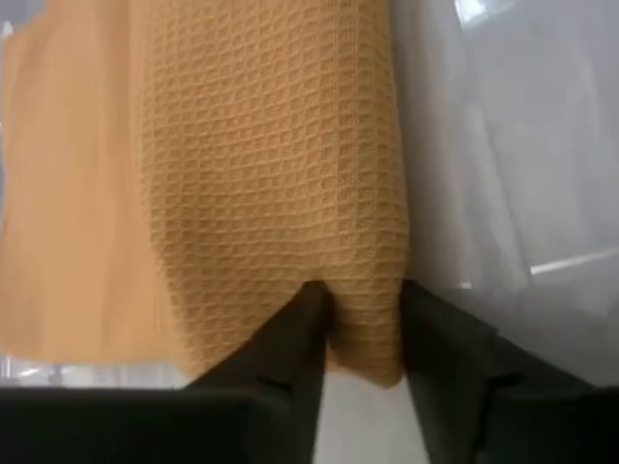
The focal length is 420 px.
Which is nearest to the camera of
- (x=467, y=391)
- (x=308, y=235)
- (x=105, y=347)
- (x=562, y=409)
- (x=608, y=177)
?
(x=562, y=409)

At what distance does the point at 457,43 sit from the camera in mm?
107

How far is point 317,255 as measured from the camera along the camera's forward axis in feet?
0.345

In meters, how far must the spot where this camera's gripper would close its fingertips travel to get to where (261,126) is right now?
0.056

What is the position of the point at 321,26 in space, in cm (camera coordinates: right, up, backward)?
(0.3, 5.3, -10.7)

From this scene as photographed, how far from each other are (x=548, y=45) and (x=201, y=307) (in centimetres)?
11.0

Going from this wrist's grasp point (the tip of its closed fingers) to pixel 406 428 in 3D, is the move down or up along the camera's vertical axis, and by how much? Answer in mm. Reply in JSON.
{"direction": "down", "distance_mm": 33}

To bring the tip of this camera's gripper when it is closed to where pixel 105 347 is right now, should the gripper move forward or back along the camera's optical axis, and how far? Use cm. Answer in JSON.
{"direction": "forward", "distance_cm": 9.9}

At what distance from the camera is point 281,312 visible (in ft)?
0.280

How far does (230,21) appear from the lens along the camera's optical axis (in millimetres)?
119

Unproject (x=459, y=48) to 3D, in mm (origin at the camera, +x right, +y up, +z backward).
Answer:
(39, 48, -107)

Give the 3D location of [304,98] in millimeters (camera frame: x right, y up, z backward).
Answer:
(-1, 35, -108)

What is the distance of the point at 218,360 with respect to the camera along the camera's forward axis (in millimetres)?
118

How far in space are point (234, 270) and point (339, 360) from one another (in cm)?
4.0

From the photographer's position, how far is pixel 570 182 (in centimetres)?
8.9

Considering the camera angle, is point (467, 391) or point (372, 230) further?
point (372, 230)

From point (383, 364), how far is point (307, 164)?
0.173 ft

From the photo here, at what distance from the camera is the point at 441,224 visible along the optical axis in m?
0.108

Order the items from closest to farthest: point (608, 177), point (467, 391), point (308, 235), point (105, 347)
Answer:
point (467, 391) → point (608, 177) → point (308, 235) → point (105, 347)

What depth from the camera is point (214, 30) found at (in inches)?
4.79

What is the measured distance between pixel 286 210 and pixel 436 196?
1.56 inches

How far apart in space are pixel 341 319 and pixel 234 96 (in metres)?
0.069

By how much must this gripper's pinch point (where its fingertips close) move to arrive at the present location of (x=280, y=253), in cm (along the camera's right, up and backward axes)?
(-2.1, 1.5, -0.4)

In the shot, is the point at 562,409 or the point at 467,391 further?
the point at 467,391

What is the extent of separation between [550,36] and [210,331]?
114 millimetres

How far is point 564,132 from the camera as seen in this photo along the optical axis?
3.56 inches
